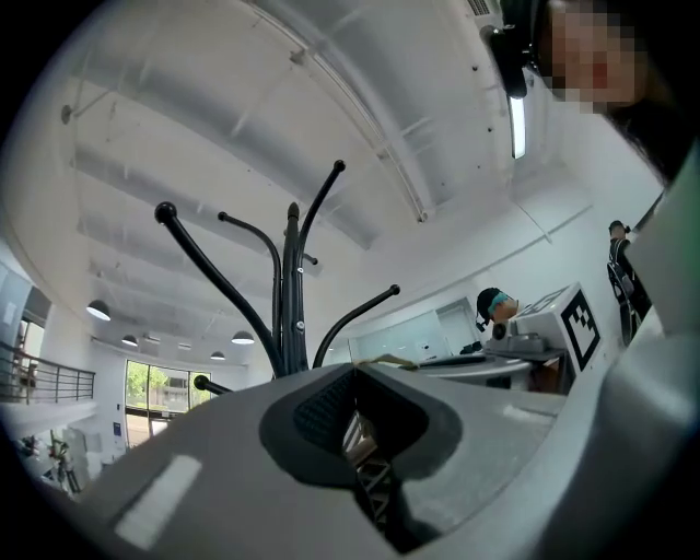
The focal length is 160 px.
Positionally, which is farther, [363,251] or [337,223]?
[363,251]

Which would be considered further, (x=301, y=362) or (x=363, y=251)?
(x=363, y=251)

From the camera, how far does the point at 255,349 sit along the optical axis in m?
5.241

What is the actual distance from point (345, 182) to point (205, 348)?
6366 mm

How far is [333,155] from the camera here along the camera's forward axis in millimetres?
1767

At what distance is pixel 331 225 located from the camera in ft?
8.600

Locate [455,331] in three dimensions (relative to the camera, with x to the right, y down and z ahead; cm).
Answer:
(284.6, 138.5, 396.6)

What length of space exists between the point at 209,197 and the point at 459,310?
5922 mm

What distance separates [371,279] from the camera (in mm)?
3088

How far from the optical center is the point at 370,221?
286.2cm

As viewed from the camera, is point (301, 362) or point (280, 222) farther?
point (280, 222)

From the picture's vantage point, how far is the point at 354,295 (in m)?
3.180

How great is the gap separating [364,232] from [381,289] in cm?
113.4

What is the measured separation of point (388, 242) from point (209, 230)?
10.807 feet

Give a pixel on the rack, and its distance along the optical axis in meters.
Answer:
(292, 296), 0.241 meters

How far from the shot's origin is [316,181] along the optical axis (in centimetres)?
203.6

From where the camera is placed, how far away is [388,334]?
14.934ft

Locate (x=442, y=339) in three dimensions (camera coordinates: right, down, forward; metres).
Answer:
(2.274, 1.457, 3.688)
